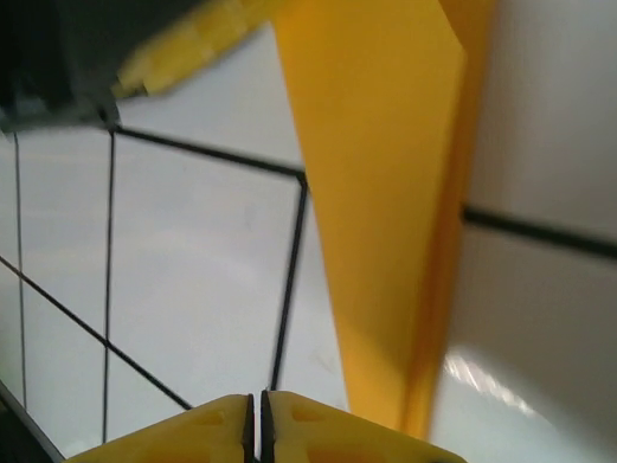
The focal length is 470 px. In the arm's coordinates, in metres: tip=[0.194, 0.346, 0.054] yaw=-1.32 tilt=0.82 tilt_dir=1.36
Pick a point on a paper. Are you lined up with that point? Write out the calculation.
Paper: at (391, 192)
Spot straight below the gripper: (367, 358)
Error right in the image ≈ 0.007 m
Error up in the image ≈ 0.044 m
Image right, in the arm's axes = (cos(yaw), sin(yaw)) = (cos(-1.32), sin(-1.32)) = (0.248, -0.969)
Image up, in the arm's axes = (-sin(yaw), cos(yaw)) = (0.969, 0.248)
Move = error right × image right + error up × image up = 0.007 × (0.248, -0.969) + 0.044 × (0.969, 0.248) = (0.044, 0.004) m
Goal = tip + move = (0.194, 0.346) + (0.044, 0.004) = (0.238, 0.350) m
Distance to move = √(0.044² + 0.004²) = 0.044 m
Lined up (within 0.02 m)? 0.044 ≥ 0.02, so no
